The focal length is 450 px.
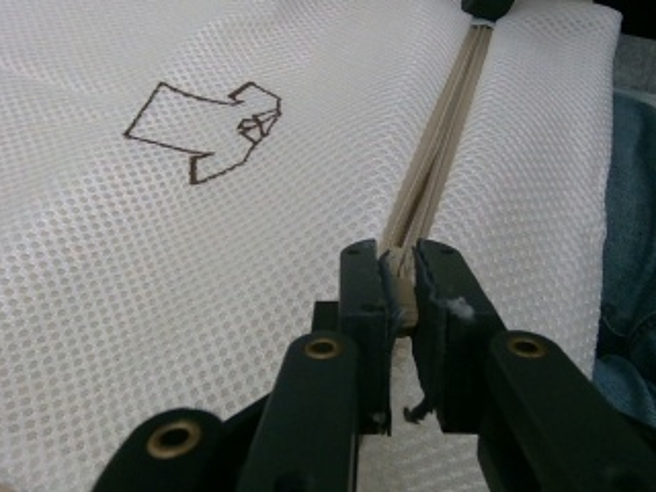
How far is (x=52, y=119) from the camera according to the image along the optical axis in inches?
7.95

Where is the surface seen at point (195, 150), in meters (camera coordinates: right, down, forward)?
(-0.056, -0.041, 0.195)

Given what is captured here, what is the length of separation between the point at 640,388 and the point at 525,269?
0.116m

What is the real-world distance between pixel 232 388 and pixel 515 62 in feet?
0.654

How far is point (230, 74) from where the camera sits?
218mm

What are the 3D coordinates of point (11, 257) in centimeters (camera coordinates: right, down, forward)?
(-11.2, 0.4, 16.5)

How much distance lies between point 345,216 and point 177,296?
69 mm

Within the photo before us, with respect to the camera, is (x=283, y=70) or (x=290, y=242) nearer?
(x=290, y=242)

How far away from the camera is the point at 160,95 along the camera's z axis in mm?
211

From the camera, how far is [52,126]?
0.200m

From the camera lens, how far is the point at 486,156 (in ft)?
0.601

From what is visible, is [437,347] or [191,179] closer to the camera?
[437,347]

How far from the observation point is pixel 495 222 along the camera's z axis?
0.556 feet

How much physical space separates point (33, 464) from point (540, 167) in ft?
0.673

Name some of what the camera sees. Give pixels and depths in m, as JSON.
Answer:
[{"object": "zipper", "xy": [439, 144], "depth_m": 0.191}, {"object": "dark arrow-like drawing", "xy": [208, 128], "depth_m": 0.201}]

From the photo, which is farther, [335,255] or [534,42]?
[534,42]

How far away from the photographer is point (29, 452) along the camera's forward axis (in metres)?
0.136

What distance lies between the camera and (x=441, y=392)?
0.077m
